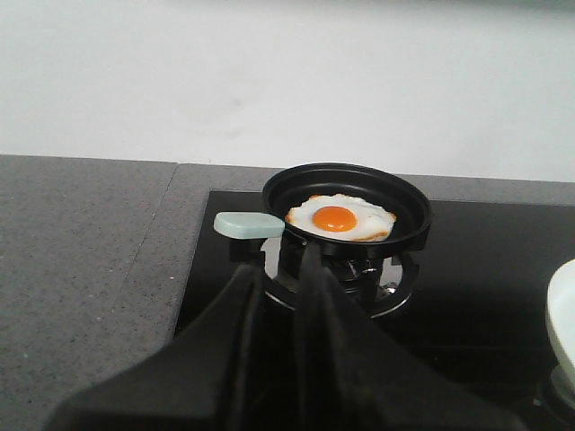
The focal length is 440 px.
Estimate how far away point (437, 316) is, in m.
0.419
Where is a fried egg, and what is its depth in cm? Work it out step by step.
Location: (344, 217)
Edges: (294, 207), (392, 227)
Size in pixels = sqrt((392 - 294)^2 + (227 - 207)^2) = 100 px
Physical size: about 9.8 cm
Distance from the camera = focal length * physical size / size in pixels = 440 * 9.8 / 100 = 43.1 cm
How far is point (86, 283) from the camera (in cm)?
42.5
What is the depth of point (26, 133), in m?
0.660
